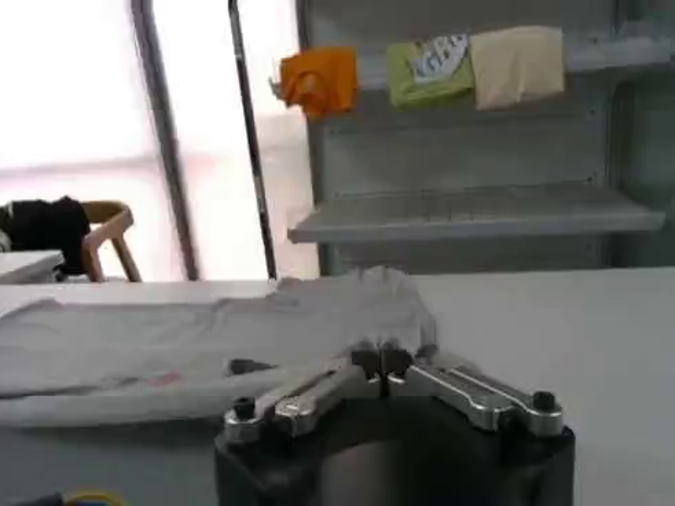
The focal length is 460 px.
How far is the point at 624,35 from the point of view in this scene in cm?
119.3

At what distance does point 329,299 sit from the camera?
1.787 ft

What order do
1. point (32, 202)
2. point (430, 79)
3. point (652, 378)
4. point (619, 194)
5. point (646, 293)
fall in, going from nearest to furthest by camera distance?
point (652, 378) → point (646, 293) → point (430, 79) → point (619, 194) → point (32, 202)

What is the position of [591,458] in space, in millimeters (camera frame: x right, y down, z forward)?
(158, 128, 268)

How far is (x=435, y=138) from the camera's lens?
4.632 feet

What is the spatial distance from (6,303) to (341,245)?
3.210 feet

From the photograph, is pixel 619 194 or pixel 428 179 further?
pixel 428 179

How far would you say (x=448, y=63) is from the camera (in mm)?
1007

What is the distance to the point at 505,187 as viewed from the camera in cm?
139.0

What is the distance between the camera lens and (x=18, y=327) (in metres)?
0.548

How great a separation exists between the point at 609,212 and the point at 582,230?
90mm

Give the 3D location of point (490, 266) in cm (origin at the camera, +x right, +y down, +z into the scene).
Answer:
(49.2, 4.2, 143.5)

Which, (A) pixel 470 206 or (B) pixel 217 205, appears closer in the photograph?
(A) pixel 470 206

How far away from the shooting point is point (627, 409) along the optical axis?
306 mm

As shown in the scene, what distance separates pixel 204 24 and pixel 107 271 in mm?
1159

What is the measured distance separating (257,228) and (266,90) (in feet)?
1.788

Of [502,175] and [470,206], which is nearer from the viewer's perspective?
[470,206]

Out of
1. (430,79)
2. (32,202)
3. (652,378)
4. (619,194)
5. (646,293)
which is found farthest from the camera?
(32,202)

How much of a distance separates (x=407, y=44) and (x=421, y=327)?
0.805 metres

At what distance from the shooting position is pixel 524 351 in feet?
1.297

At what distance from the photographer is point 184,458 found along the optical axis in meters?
0.316

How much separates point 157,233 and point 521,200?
1554 millimetres

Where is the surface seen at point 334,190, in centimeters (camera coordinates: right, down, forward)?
(-0.7, -20.9, 153.7)
